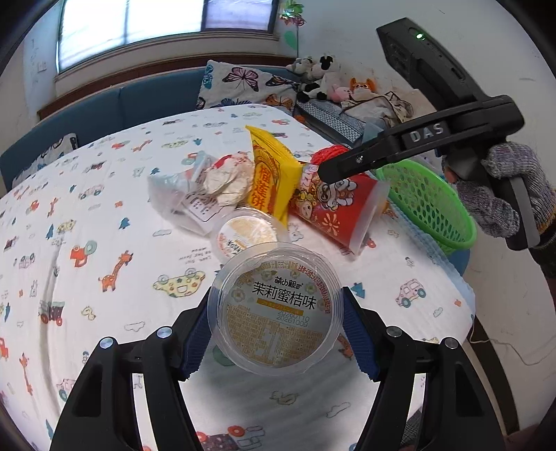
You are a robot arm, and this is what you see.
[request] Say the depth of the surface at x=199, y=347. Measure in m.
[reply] Roughly 0.079 m from the viewpoint.
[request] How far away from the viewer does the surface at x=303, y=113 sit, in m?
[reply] About 1.208 m from the camera.
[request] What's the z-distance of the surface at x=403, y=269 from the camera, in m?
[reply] Its depth is about 0.225 m.
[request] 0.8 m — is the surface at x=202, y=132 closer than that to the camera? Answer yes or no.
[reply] yes
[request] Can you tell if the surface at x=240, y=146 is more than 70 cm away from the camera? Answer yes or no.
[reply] no
